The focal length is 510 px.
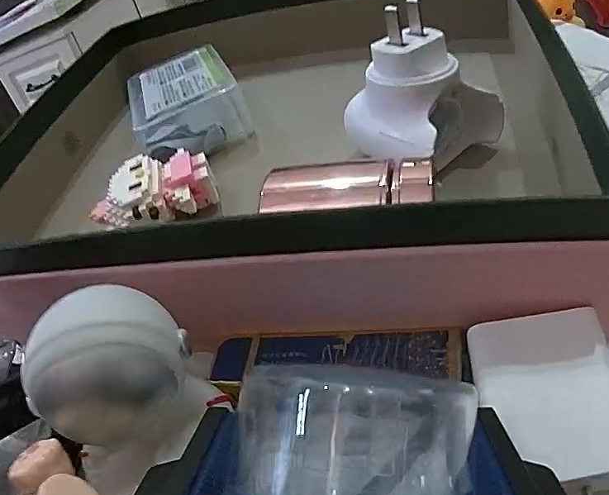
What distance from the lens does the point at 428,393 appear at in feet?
0.31

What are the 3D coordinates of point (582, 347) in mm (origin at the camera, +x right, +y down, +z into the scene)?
(74, 26, 119)

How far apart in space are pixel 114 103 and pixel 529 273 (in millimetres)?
310

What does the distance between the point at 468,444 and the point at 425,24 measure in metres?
0.27

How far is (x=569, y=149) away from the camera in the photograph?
163 millimetres

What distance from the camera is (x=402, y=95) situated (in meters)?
0.18

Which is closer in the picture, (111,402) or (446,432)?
(446,432)

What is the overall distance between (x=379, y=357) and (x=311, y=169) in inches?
2.39

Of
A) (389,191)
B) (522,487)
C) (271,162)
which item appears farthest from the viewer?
(271,162)

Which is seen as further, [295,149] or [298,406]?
[295,149]

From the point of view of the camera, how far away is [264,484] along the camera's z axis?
0.09 m

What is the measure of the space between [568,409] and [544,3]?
1.04m

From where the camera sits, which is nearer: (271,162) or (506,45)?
(271,162)

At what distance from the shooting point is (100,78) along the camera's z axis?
32.4 cm

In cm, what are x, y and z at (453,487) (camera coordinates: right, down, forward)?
(2.8, 4.6, 8.7)

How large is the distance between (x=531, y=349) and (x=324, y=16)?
258mm

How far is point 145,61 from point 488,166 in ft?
0.86

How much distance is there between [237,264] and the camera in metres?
0.14

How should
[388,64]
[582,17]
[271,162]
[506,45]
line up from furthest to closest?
[582,17] → [506,45] → [271,162] → [388,64]

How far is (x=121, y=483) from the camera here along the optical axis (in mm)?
129

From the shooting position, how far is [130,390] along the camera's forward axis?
120mm

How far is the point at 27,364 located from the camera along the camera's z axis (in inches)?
4.68

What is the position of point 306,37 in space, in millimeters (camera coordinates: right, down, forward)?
(-1, -139, 318)
